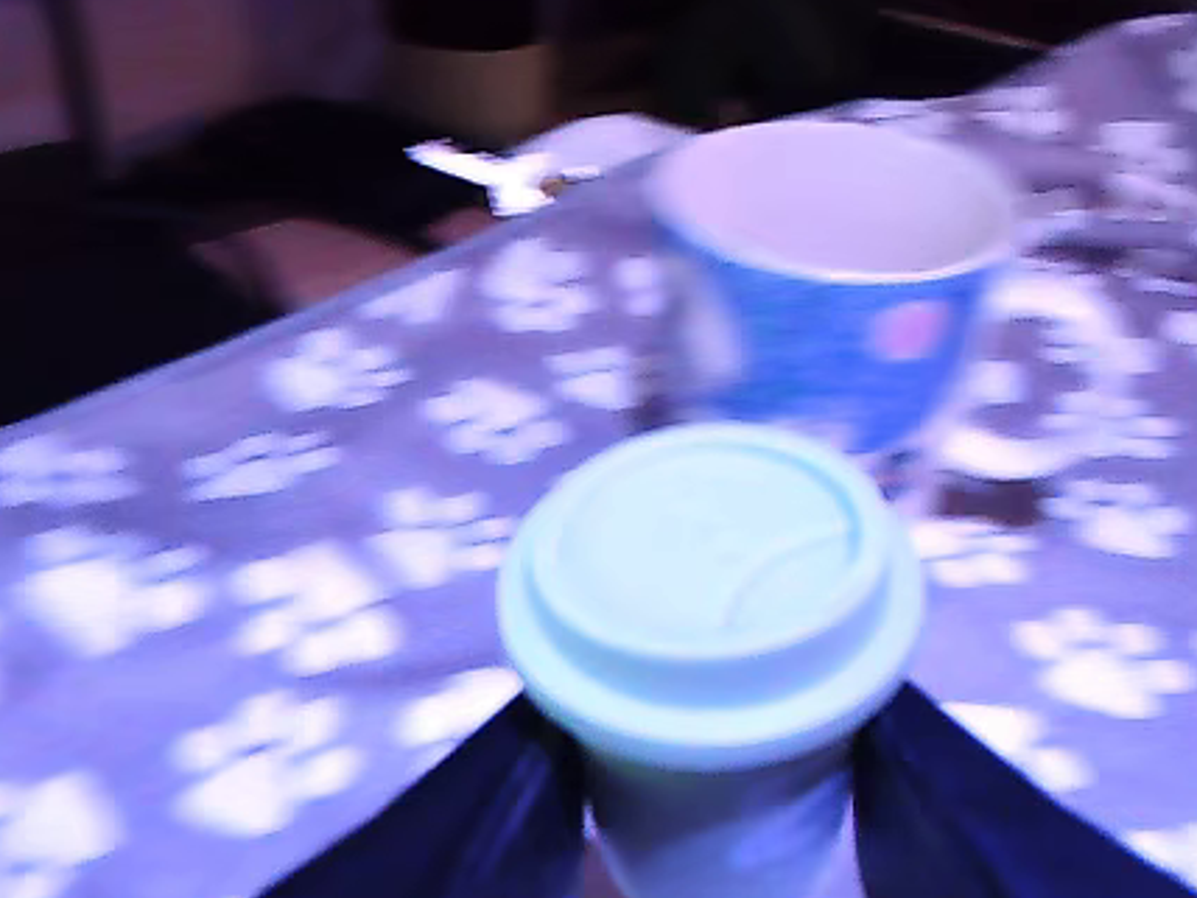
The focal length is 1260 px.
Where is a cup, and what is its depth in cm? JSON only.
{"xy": [711, 597], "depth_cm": 10.1}
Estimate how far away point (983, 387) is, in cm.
36.4
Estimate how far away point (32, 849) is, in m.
0.221
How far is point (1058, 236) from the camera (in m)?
0.434
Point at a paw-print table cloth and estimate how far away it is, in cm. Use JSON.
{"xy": [107, 656], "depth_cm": 25.0}
